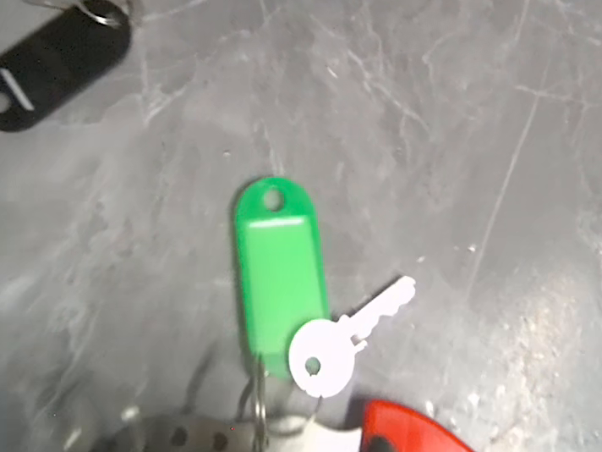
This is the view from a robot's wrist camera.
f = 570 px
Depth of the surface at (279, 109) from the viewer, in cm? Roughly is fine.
Close to 16 centimeters.
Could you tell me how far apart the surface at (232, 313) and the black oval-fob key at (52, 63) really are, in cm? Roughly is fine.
Close to 8 centimeters.
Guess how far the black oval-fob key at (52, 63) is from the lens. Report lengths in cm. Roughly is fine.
I'd estimate 15 centimeters.
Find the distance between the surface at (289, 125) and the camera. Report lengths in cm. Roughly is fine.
Estimated at 16 centimeters.
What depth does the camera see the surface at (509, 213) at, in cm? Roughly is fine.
I'd say 17 centimeters.
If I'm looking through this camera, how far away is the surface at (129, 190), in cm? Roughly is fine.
Maybe 15 centimeters.
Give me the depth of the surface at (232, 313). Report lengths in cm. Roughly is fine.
I'd estimate 15 centimeters.
